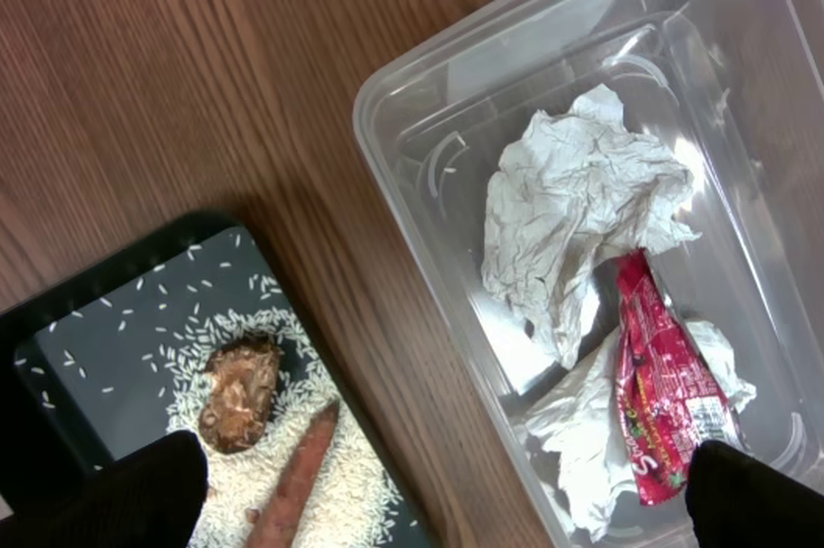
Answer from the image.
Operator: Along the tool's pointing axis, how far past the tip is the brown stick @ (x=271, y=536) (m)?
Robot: 0.122
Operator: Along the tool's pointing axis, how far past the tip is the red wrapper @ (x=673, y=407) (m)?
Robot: 0.145
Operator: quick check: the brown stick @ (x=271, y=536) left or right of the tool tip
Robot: left
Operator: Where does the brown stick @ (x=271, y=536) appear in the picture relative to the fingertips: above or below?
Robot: below
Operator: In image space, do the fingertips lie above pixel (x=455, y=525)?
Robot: yes
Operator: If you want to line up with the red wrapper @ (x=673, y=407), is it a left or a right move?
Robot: right
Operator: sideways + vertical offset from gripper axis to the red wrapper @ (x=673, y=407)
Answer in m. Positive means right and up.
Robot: [0.122, -0.109]
